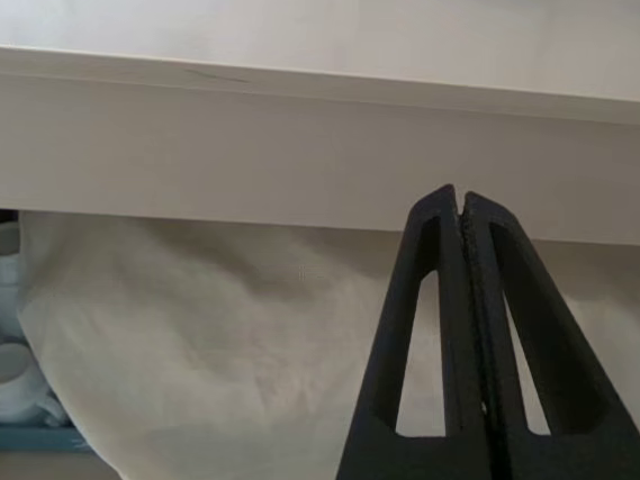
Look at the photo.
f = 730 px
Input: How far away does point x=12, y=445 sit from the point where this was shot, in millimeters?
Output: The range from the camera to point x=12, y=445 is 741 millimeters.
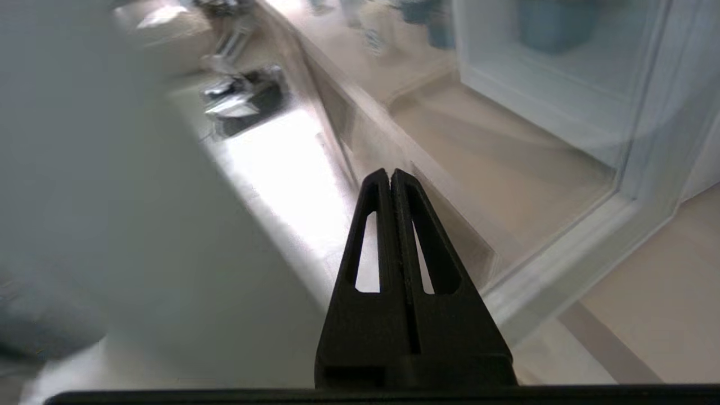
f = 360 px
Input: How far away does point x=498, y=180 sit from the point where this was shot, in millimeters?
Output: The range from the camera to point x=498, y=180 is 487 millimeters.
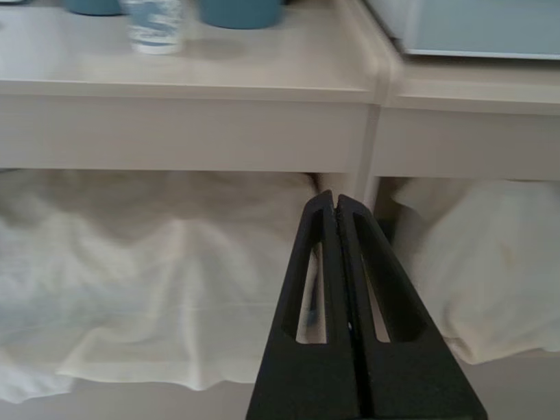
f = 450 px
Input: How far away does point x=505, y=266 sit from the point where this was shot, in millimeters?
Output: The range from the camera to point x=505, y=266 is 745 millimeters.
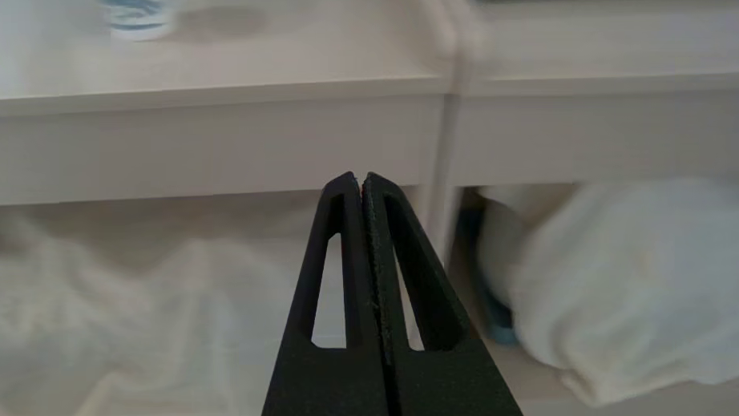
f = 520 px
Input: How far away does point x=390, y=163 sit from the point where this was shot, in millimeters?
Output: The range from the camera to point x=390, y=163 is 426 millimeters.
